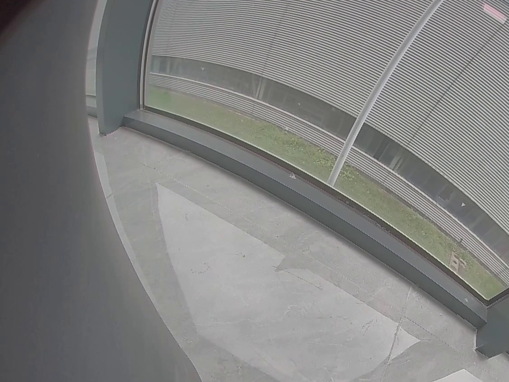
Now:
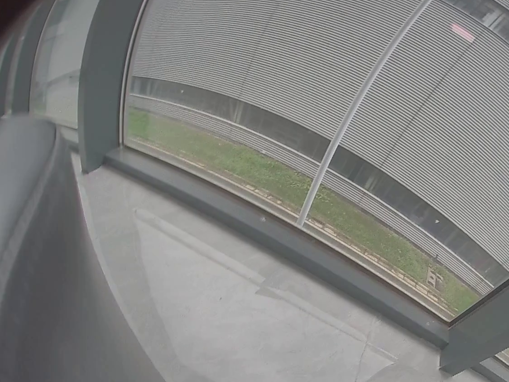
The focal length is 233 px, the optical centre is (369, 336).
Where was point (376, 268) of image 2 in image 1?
[413, 235]
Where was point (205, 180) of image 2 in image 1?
[231, 136]
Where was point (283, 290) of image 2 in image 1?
[313, 251]
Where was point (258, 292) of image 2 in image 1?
[286, 252]
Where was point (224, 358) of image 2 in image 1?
[246, 320]
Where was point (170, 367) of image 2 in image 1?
[184, 328]
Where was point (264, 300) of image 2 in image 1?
[292, 260]
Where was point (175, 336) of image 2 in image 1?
[191, 295]
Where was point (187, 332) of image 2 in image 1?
[205, 290]
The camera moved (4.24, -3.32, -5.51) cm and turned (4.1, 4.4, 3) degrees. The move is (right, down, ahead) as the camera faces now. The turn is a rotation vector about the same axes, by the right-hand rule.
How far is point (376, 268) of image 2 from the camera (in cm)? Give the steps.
Match in image 1: (413, 235)
Lens distortion: too large to triangulate
Estimated depth: about 70.9 cm
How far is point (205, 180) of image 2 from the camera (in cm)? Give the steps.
Match in image 1: (231, 136)
Lens distortion: too large to triangulate
Estimated depth: about 52.3 cm
